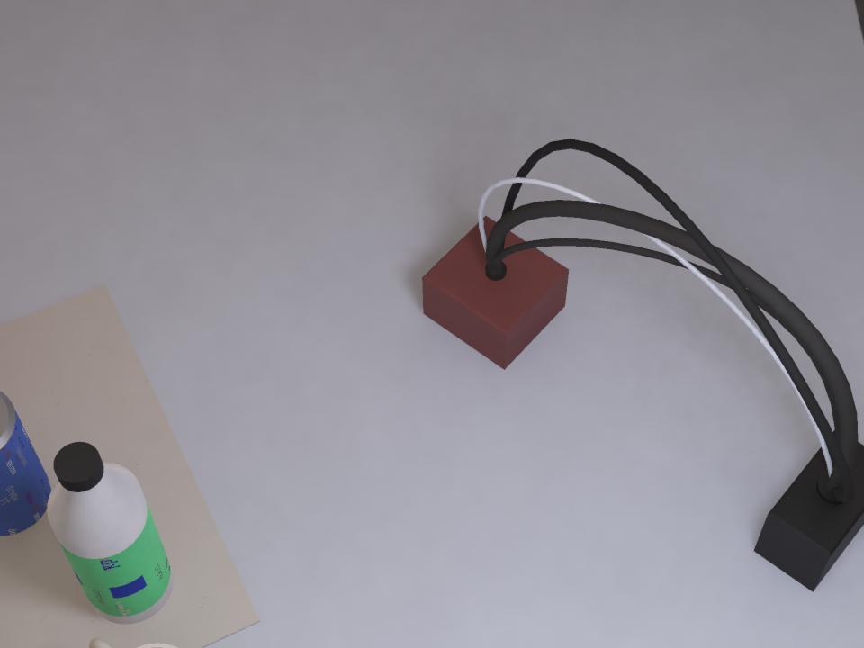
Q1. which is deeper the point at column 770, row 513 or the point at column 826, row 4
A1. The point at column 826, row 4 sits farther back.

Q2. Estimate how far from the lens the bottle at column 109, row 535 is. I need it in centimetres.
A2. 100.3 cm.

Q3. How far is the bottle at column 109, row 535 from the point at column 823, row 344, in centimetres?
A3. ~48.6 cm

